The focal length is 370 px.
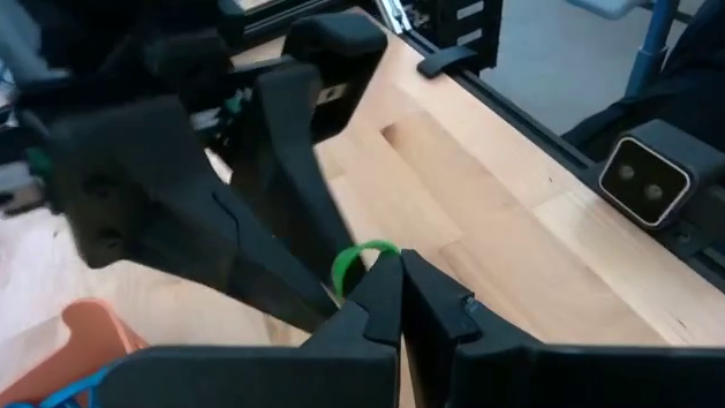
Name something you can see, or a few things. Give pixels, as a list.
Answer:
- green rubber band [363, 262]

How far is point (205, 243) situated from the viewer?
0.10 meters

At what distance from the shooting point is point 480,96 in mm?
333

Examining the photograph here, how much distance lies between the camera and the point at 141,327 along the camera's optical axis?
0.25 m

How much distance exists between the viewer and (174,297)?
0.860ft

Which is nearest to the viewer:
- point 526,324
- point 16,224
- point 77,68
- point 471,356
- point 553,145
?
point 471,356

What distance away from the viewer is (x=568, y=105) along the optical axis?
138.7 cm

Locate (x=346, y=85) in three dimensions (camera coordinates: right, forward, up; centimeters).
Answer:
(-0.7, 17.5, 5.5)

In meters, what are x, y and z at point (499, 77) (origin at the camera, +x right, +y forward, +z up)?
(0.580, 1.574, 0.534)

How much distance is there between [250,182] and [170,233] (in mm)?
34

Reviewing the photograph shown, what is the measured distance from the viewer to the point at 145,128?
91 millimetres

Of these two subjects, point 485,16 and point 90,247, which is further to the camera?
point 485,16

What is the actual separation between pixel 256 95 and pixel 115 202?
50 mm

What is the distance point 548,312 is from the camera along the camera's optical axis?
0.20m

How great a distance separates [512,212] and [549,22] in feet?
6.32

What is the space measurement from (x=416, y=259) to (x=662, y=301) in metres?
0.18

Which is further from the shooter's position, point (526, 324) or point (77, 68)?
point (526, 324)

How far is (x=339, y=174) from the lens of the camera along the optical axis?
0.30 meters
